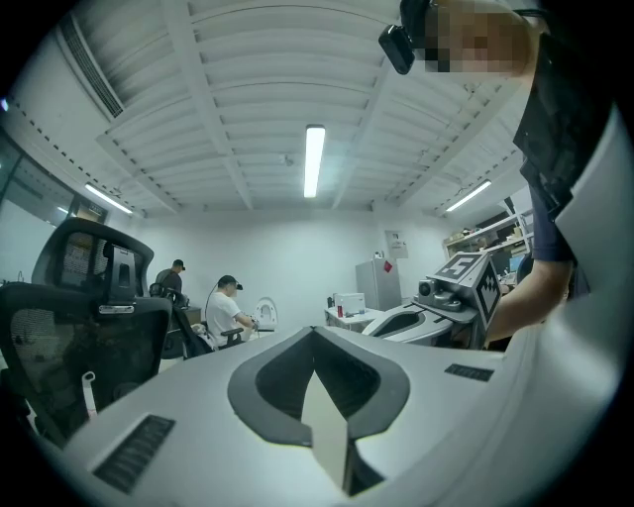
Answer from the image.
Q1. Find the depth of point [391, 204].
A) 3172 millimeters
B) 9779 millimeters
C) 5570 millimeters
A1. A

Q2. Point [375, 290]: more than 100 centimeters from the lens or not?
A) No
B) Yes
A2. B

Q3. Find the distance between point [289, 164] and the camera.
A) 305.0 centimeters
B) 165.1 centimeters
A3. B

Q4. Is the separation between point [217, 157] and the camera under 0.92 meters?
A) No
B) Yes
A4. A

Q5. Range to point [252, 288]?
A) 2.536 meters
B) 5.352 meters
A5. A

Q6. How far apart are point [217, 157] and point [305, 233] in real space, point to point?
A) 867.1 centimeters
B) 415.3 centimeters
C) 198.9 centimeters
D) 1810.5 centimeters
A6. C

